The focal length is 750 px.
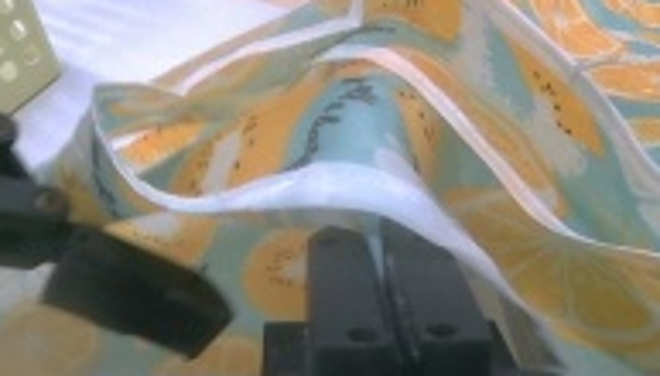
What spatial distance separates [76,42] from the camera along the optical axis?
1.374 ft

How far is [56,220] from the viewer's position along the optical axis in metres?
0.151

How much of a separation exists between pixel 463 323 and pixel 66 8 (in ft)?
1.382

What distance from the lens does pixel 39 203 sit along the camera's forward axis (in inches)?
5.97

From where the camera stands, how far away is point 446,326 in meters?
0.080

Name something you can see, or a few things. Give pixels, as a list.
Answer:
- bag [606,121]

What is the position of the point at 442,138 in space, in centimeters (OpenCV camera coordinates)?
(2.5, -1.1, 16.8)

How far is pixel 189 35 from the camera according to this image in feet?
1.337

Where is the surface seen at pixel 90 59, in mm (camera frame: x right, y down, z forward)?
(-130, -69, 404)

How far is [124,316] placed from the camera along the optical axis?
171mm

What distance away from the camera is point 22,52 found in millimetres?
370

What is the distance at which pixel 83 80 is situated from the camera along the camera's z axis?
39.2 cm
